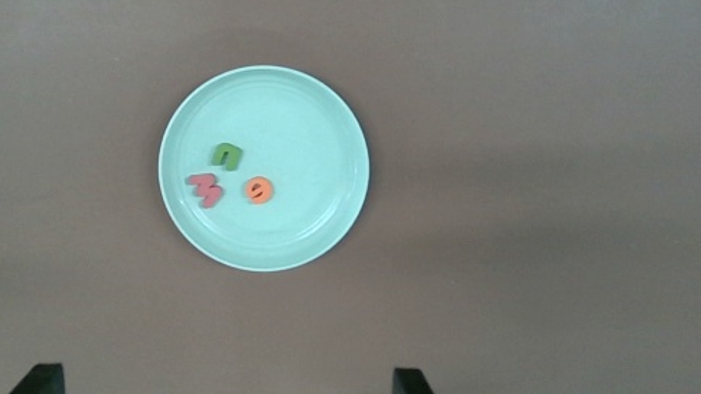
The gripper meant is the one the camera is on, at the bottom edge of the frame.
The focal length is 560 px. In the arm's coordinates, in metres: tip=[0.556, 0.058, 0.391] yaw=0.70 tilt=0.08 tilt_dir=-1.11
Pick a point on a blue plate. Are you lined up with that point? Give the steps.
Blue plate: at (297, 134)
Where the gripper would land: (263, 161)
Offset right in the image ≈ 0.034 m
Offset up in the image ≈ 0.026 m
Image right, in the arm's axes = (cos(yaw), sin(yaw)) = (cos(0.70), sin(0.70)) = (0.765, 0.644)
Image up, in the arm's axes = (-sin(yaw), cos(yaw)) = (-0.644, 0.765)
Move = offset right * image right + offset up * image up = 0.034 * (0.765, 0.644) + 0.026 * (-0.644, 0.765) = (0.009, 0.042) m
New position = tip + move = (0.556, 0.058) + (0.009, 0.042) = (0.565, 0.100) m
Distance to move = sqrt(0.009^2 + 0.042^2) = 0.043 m
Lined up (within 0.02 m)? 0.043 >= 0.02, so no
